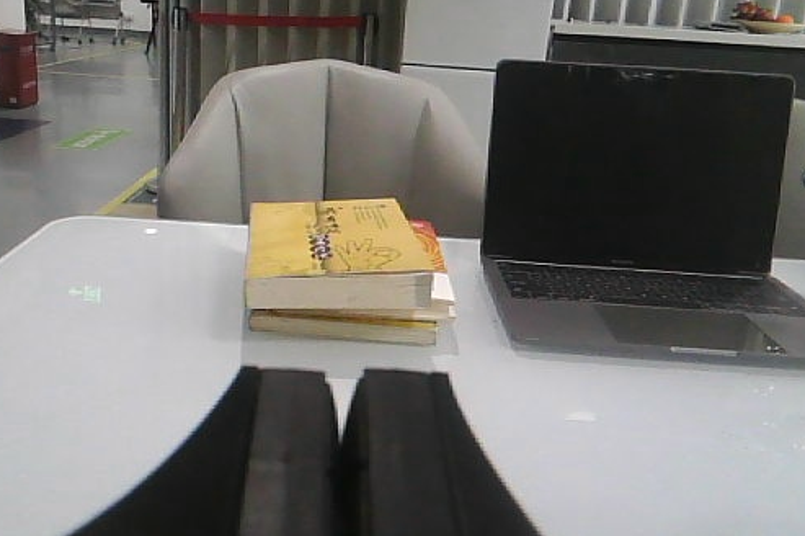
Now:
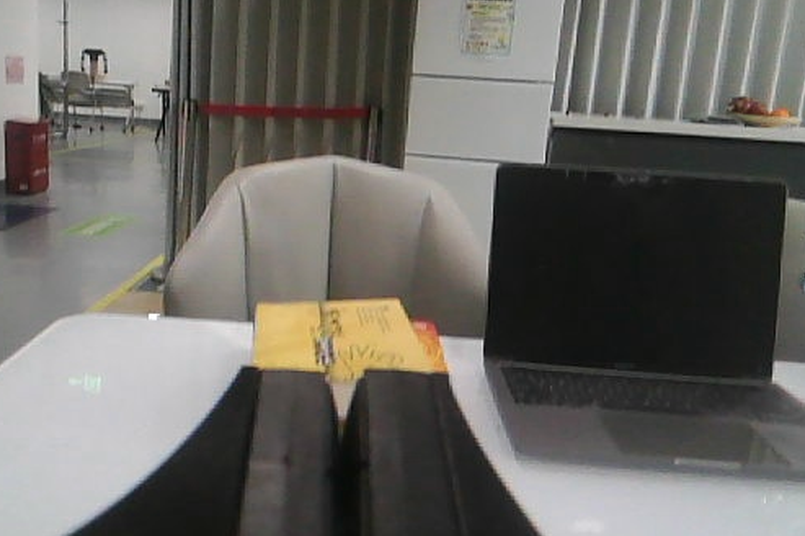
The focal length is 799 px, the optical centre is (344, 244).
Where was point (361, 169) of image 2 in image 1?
[357, 71]
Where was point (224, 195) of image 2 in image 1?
[216, 98]
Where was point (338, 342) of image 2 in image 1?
[335, 238]
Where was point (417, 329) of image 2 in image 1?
[414, 227]
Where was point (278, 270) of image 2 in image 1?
[273, 172]
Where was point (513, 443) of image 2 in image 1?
[510, 334]
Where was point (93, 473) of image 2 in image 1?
[92, 362]
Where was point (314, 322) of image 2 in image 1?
[310, 221]
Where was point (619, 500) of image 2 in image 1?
[615, 386]
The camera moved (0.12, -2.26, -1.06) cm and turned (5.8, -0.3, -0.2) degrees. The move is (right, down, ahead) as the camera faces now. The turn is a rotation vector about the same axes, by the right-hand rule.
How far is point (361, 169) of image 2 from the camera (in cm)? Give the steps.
In image 1: (357, 71)
Lens distortion: small
With the camera's turn undone = (357, 71) rotated by (-5.8, 0.3, 0.2) degrees = (361, 154)
Parallax in y = 154 − 169 = -15 px
Pixels from centre = 154 − 244 = -90 px
Depth = (focal length × move down − pixels from centre × move ahead) / parallax = (799 × (-2.26) − (-90) × (-1.06)) / (-15) = (-1805.74 − 95.4) / (-15) = -1901.14 / (-15) = 126.7 cm
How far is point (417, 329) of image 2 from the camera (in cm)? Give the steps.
In image 1: (414, 227)
Lens distortion: small
With the camera's turn undone = (414, 227) rotated by (-5.8, 0.3, 0.2) degrees = (418, 308)
Parallax in y = 308 − 329 = -21 px
Pixels from centre = 308 − 244 = 64 px
Depth = (focal length × move down − pixels from centre × move ahead) / parallax = (799 × (-2.26) − 64 × (-1.06)) / (-21) = (-1805.74 − (-67.84)) / (-21) = -1737.9 / (-21) = 82.8 cm
